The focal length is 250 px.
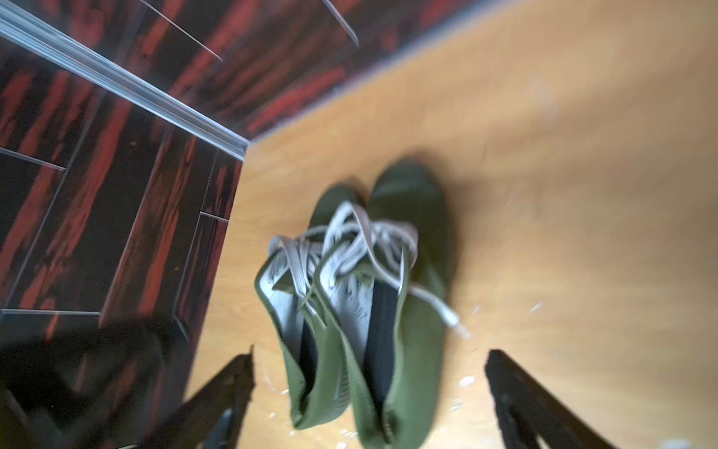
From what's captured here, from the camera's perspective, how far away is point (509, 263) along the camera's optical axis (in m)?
0.22

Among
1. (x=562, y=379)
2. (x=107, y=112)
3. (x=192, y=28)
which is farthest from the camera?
(x=107, y=112)

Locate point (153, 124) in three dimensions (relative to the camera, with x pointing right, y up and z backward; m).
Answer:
(-0.476, 0.210, -0.574)

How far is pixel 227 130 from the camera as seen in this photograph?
659mm

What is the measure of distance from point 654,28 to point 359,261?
0.31 m

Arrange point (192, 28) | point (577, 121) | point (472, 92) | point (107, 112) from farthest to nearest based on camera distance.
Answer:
point (107, 112), point (192, 28), point (472, 92), point (577, 121)

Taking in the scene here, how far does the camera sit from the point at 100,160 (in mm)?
502

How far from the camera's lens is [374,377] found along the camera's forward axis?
219mm

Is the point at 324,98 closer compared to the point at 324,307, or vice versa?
the point at 324,307

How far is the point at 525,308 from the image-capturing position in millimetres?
208

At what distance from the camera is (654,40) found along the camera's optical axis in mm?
207

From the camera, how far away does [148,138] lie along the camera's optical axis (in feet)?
1.85

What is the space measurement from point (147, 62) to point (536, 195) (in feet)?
2.28

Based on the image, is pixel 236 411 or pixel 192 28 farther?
pixel 192 28

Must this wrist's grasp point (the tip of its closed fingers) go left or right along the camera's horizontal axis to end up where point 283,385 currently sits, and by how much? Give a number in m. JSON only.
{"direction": "left", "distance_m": 0.107}

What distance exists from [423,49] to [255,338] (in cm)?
49.3

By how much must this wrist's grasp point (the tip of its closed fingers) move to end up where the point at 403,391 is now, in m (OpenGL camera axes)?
(0.031, -0.068, -0.094)

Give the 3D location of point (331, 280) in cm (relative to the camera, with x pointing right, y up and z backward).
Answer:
(-2.7, -4.9, -23.0)

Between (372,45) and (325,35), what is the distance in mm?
74

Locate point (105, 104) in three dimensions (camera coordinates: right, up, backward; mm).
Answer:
(-526, 227, -515)

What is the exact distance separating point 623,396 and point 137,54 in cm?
78.6

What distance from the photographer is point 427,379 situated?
0.673 feet

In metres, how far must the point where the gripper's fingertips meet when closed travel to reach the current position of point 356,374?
0.13

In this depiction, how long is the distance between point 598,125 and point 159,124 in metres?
0.78

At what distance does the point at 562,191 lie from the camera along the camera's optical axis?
21.6 cm

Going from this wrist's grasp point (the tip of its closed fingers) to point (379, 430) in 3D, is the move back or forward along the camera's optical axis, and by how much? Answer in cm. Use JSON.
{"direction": "forward", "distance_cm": 10.6}

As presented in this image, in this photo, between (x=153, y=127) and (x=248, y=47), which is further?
(x=153, y=127)
